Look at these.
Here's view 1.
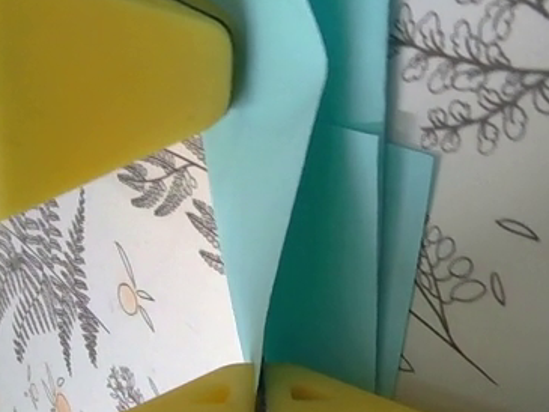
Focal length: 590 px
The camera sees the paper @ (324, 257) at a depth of 9cm.
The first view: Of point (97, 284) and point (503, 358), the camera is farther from point (97, 284).
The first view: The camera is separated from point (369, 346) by 9cm.
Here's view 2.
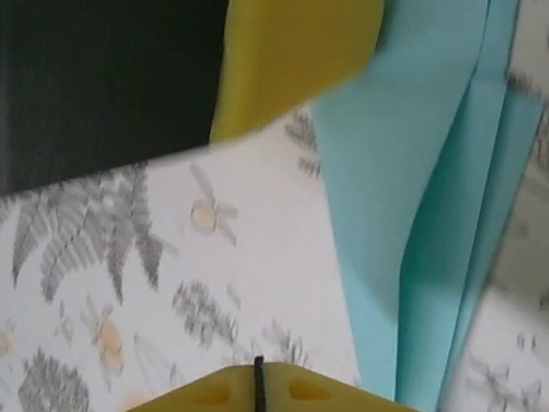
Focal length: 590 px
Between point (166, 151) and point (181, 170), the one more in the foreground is point (166, 151).
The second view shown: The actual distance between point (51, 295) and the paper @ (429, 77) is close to 16cm.
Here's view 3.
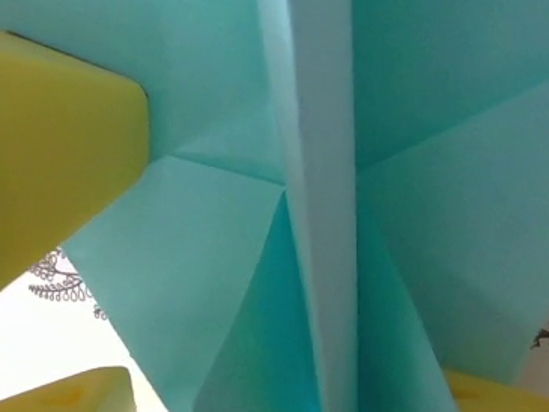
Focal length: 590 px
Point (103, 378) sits 8cm from the camera.
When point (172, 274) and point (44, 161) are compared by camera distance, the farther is point (172, 274).
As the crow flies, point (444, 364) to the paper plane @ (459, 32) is 5cm.
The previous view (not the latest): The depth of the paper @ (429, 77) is 11cm.
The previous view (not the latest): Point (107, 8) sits 7cm from the camera.
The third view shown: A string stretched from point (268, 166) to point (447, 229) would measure 3cm.
